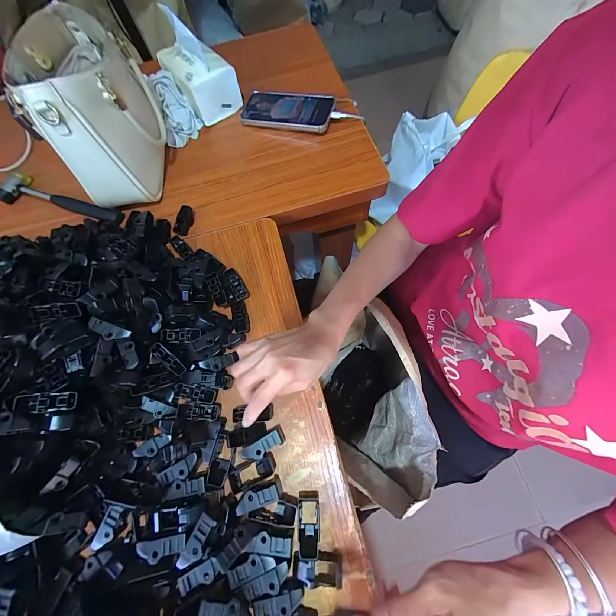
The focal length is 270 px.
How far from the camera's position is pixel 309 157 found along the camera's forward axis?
0.466m

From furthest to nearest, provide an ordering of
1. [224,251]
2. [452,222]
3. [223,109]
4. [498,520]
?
[498,520], [223,109], [224,251], [452,222]

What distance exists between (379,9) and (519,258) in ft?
7.002

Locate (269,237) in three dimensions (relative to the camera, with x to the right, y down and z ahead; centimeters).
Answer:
(-5.8, -10.8, 41.5)

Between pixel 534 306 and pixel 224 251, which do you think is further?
pixel 224 251

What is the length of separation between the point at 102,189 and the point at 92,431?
336mm

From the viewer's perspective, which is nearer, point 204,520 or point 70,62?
point 204,520

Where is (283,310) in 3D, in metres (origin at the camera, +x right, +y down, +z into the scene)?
(-0.034, 0.003, 0.373)

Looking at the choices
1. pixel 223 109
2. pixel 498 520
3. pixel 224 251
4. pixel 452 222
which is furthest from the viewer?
pixel 498 520

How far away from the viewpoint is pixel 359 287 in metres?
0.342

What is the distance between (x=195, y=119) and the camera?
50.2cm

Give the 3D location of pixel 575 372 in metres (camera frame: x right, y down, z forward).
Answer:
(0.192, 0.046, 0.194)

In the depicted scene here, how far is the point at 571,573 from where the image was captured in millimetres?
225

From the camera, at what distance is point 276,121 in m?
0.485

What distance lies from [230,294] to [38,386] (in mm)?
221

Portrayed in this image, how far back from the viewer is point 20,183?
47.0 centimetres

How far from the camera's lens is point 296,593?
258 mm

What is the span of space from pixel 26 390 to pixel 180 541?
0.710 feet

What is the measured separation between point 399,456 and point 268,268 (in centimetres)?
33.6

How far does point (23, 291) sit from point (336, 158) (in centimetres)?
46.7

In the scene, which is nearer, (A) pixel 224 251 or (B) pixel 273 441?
(B) pixel 273 441

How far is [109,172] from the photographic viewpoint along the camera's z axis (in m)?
0.383

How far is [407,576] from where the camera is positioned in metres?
0.678
